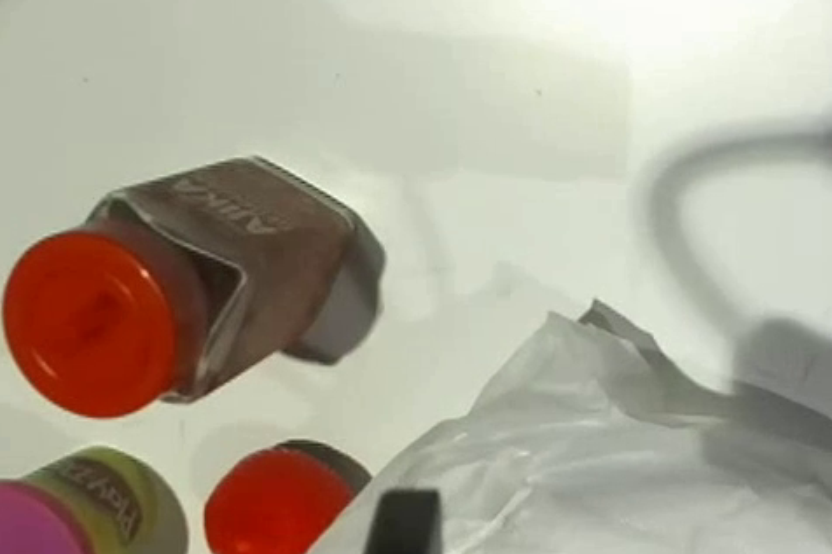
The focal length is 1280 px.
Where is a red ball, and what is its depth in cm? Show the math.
Location: (282, 495)
Edges: (228, 471), (306, 549)
Apparent span = sqrt((306 - 228)**2 + (549 - 471)**2) = 110 px
Real span ~ 3.3 cm
Distance = focal length * real span / apparent span = 1280 * 3.3 / 110 = 38.4 cm
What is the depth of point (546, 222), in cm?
37.3
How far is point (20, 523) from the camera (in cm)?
37.5
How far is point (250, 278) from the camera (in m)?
0.31
